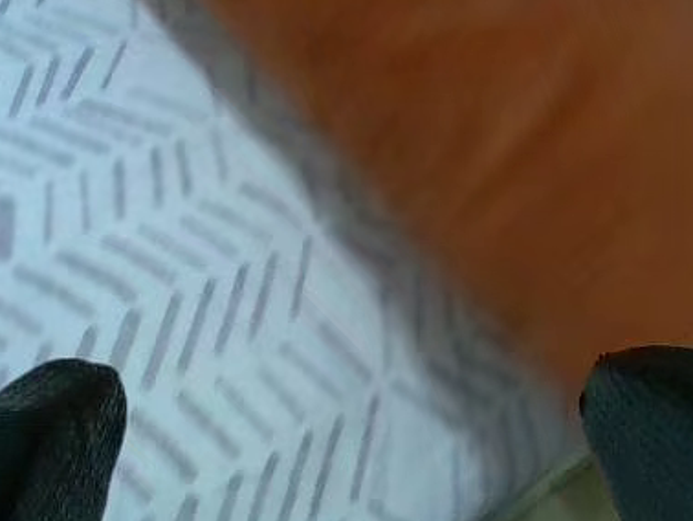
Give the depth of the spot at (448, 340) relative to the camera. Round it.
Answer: 30 centimetres.
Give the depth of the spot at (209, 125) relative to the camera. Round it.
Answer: 32 centimetres.
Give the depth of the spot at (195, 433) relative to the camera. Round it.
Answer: 25 centimetres.
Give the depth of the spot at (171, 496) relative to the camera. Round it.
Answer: 24 centimetres.
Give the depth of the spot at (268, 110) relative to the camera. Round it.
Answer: 33 centimetres.
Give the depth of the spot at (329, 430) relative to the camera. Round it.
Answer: 26 centimetres.
